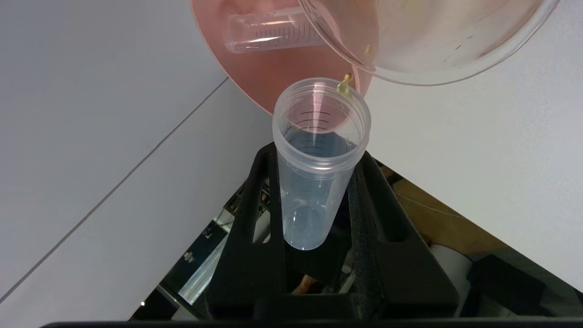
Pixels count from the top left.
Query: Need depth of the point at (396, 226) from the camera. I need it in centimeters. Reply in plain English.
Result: Maybe 8.5 cm.
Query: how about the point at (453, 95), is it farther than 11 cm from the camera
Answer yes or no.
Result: Yes
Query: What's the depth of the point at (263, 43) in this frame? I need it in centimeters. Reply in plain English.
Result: Around 23.8 cm.
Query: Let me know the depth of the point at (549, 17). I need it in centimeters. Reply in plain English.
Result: Its depth is about 15.6 cm.
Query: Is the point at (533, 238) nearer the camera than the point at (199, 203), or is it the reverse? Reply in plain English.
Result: Going with the point at (533, 238).
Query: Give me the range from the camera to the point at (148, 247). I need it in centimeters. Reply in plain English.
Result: It's roughly 52.0 cm from the lens.
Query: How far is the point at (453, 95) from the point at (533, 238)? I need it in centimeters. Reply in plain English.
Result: It comes to 19.6 cm.
